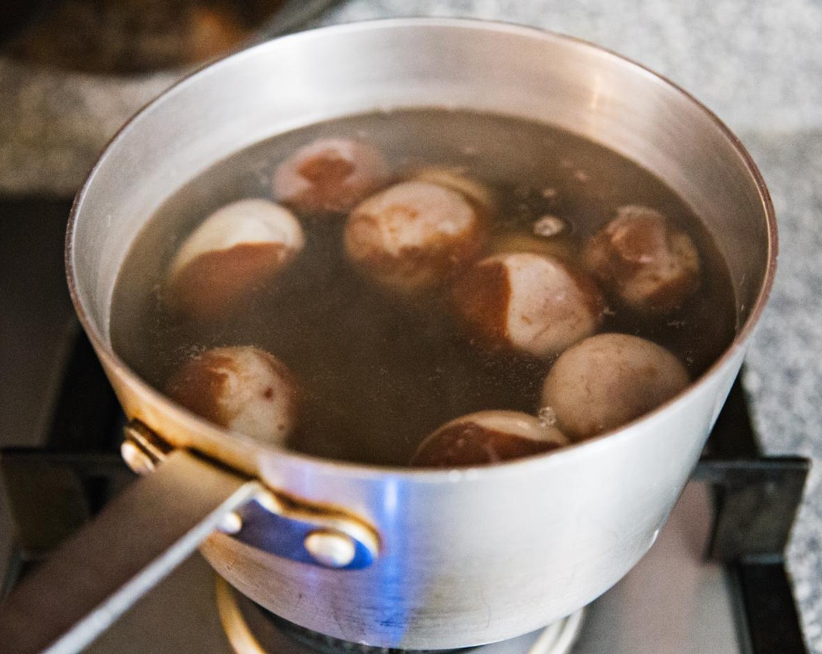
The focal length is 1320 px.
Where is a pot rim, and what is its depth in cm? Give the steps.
Position in the image: (430, 471)
Edge pixels: (70, 289), (775, 249)
Apparent size = sqrt((775 - 70)^2 + (289 - 249)^2) = 706 px
Actual size: about 19.8 cm
Distance = focal length * actual size / apparent size = 1320 * 19.8 / 706 = 37.0 cm
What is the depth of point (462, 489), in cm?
34.6
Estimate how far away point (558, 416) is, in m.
0.43
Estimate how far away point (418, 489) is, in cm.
34.6
